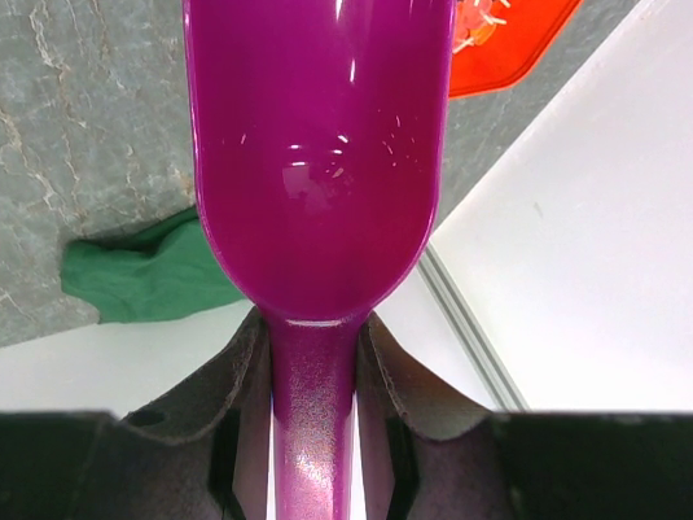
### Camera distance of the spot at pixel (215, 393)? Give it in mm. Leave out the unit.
84

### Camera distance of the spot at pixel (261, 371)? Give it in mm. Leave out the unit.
100

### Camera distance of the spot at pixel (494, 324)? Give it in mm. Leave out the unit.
769

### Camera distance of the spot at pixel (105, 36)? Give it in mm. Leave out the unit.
272

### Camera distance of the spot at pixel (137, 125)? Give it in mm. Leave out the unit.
338

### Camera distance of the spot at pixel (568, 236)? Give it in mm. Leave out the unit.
637

